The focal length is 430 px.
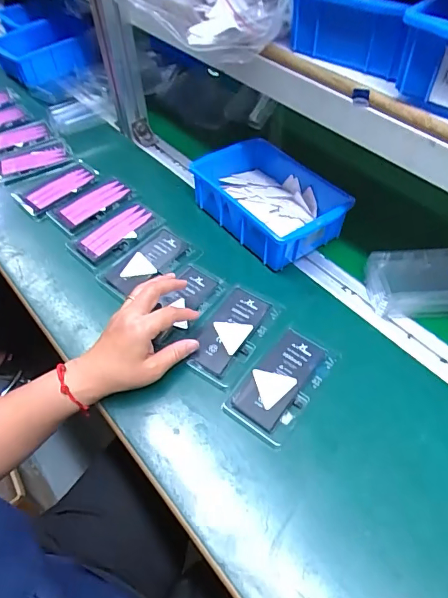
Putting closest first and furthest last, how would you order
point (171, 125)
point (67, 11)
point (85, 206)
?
1. point (85, 206)
2. point (171, 125)
3. point (67, 11)

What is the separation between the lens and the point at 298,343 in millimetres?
489

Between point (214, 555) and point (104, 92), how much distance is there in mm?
777

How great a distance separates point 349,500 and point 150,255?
377 mm

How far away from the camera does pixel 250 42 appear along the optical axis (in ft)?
1.510

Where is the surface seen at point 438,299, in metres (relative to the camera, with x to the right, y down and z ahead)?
(0.248, 0.000, 0.500)

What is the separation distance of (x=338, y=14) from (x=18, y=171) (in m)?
0.560

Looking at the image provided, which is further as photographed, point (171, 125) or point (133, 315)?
point (171, 125)

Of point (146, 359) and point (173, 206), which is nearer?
point (146, 359)

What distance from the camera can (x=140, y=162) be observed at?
0.768 meters

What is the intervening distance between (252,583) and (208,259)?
0.377 meters

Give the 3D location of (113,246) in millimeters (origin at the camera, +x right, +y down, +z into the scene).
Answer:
(-153, -73, 600)

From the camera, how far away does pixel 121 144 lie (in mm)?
794

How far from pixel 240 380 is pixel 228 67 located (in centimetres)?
35.0

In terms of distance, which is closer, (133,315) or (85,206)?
(133,315)

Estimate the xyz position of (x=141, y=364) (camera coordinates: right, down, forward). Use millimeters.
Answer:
(-85, 67, 444)

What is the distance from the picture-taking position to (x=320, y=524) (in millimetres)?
387

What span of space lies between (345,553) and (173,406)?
209 millimetres

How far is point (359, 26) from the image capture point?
0.381 meters

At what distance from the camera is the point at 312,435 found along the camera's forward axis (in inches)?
17.07

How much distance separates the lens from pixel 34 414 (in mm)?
433

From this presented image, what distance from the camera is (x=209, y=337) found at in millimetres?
499

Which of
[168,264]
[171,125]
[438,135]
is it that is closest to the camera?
[438,135]
